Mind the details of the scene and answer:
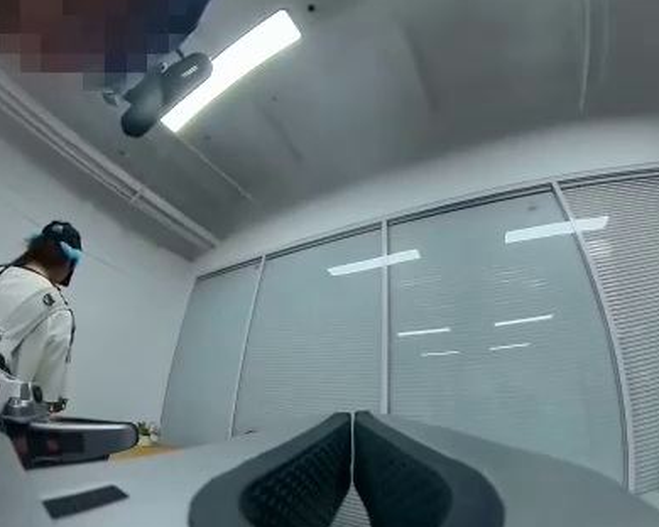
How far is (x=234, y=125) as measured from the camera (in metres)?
2.474

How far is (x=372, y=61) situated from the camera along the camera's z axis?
185.7 centimetres

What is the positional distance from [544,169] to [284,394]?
6.942 feet

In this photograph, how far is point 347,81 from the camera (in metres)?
2.028

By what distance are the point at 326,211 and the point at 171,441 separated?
238.0cm

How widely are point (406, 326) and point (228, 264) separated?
1817 mm

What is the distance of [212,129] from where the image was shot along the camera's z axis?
8.291 ft

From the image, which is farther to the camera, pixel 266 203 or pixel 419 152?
pixel 266 203

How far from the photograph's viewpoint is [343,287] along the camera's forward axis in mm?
1582

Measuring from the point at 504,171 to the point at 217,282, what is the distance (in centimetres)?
254.9

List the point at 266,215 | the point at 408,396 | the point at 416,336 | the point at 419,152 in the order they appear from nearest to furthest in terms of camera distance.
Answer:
the point at 408,396
the point at 416,336
the point at 419,152
the point at 266,215

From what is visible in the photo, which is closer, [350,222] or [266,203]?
[350,222]

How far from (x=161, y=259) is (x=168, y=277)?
21.8 cm

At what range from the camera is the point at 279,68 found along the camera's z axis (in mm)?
2004

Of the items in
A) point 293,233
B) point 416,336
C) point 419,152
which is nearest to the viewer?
point 416,336

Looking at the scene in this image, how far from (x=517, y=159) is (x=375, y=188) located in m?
1.008

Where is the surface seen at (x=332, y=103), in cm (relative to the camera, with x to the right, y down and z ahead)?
(0.6, -147.9, 219.7)

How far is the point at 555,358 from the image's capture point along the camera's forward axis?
80.4cm

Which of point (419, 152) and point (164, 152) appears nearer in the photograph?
point (419, 152)

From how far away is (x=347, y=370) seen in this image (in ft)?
4.259

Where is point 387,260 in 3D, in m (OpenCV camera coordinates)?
(0.351, -0.018, 1.516)

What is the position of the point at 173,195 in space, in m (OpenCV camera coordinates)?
(-1.804, -0.812, 2.726)

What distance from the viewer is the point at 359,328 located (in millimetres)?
1390
